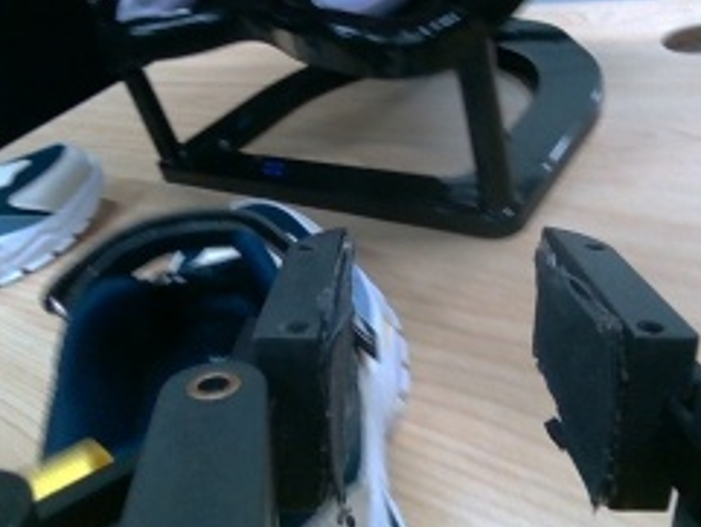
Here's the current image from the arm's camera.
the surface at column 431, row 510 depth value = 20 cm.
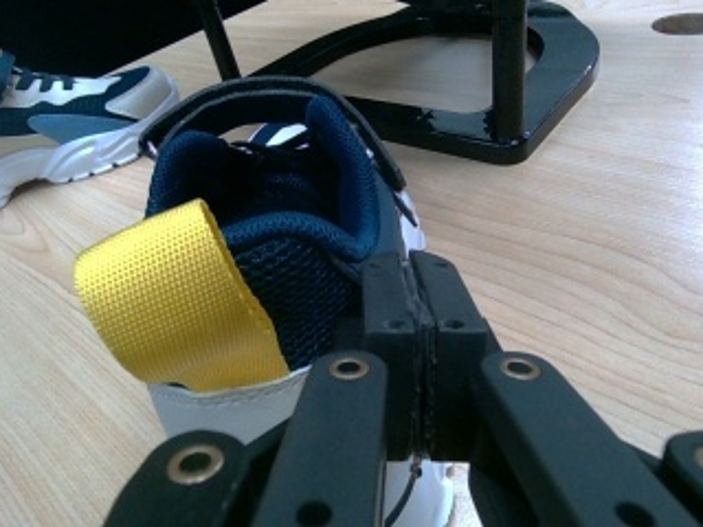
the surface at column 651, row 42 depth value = 35 cm.
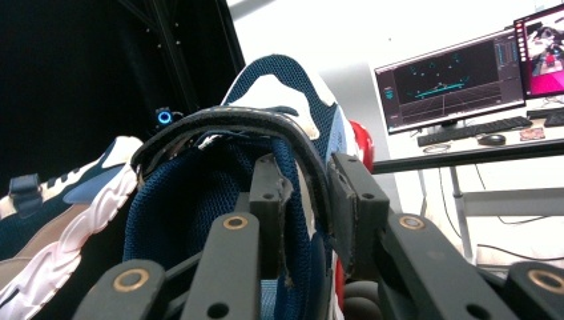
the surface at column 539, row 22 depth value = 122 cm.
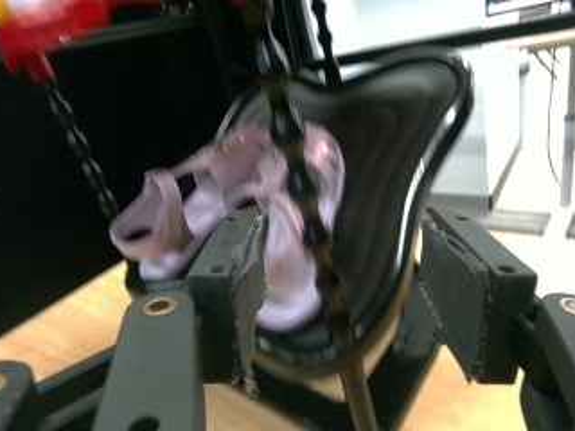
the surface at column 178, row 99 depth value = 143 cm.
